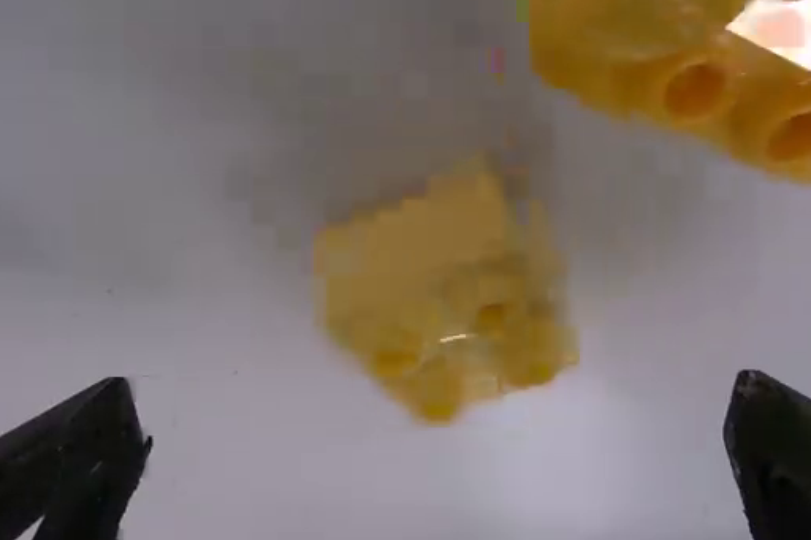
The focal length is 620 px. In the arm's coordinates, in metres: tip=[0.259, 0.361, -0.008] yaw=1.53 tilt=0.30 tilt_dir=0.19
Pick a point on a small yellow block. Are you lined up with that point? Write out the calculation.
Small yellow block: at (436, 292)
Where the gripper would land: (430, 370)
Error right in the image ≈ 0.001 m
Error up in the image ≈ 0.014 m
Image right, in the arm's axes = (cos(yaw), sin(yaw)) = (cos(1.53), sin(1.53)) = (0.041, 0.999)
Image up, in the arm's axes = (-sin(yaw), cos(yaw)) = (-0.999, 0.041)
Move = error right · image right + error up · image up = 0.001 · (0.041, 0.999) + 0.014 · (-0.999, 0.041) = (-0.014, 0.002) m
Target = tip + move = (0.259, 0.361) + (-0.014, 0.002) = (0.245, 0.363) m
Length of the move = √((-0.014)² + 0.002²) = 0.014 m
Lined up (within 0.02 m)? 0.014 < 0.02, so yes
